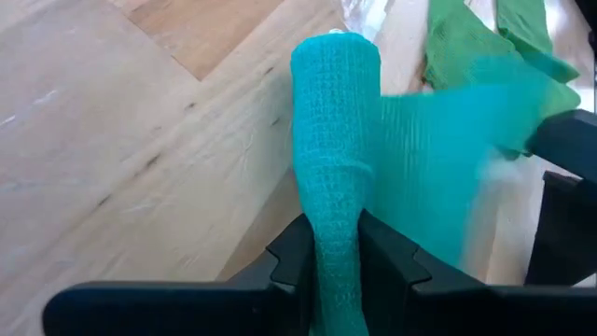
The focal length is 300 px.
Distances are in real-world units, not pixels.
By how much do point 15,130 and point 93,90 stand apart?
19mm

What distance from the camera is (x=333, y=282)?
3.32 inches

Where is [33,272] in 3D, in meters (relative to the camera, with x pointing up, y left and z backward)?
(-0.023, 0.060, -0.067)

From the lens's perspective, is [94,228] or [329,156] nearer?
[94,228]

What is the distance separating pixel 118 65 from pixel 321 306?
8.7 cm

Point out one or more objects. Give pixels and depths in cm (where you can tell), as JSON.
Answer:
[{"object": "bandage roll", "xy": [334, 252], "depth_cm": 8.5}, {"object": "strip", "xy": [448, 187]}]

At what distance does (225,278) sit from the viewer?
3.40 inches

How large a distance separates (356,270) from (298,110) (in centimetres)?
5.3

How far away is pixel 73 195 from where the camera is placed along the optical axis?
0.239ft

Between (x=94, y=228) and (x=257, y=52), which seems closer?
(x=94, y=228)

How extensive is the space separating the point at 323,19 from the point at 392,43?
39mm

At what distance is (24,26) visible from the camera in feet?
0.241

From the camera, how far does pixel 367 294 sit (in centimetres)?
8.1

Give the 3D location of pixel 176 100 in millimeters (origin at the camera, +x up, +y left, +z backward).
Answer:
(20, 36, -88)

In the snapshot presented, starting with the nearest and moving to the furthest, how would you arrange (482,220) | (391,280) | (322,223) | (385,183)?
1. (391,280)
2. (322,223)
3. (385,183)
4. (482,220)

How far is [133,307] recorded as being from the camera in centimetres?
3.5

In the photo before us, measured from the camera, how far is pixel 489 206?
17.4 cm

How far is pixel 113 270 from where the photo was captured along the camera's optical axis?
0.244ft
